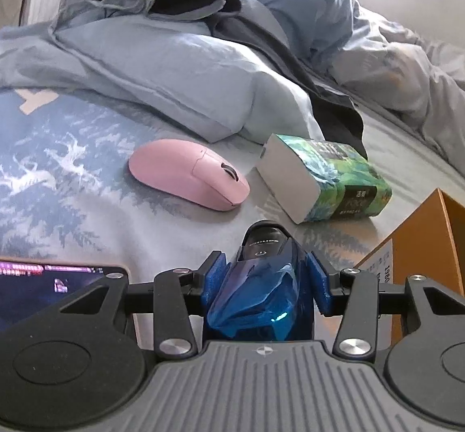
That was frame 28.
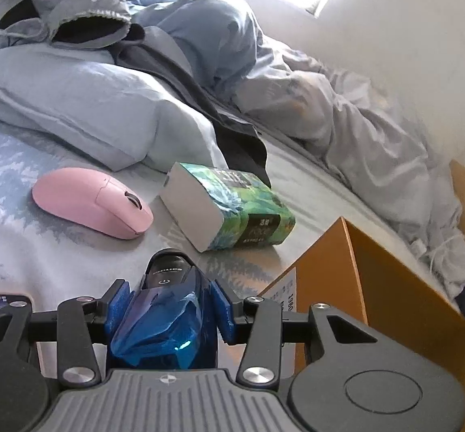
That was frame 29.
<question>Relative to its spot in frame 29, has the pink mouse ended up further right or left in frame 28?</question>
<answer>right</answer>
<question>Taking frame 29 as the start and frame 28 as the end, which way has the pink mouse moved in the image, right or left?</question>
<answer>right</answer>
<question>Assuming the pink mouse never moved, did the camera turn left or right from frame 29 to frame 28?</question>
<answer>left</answer>
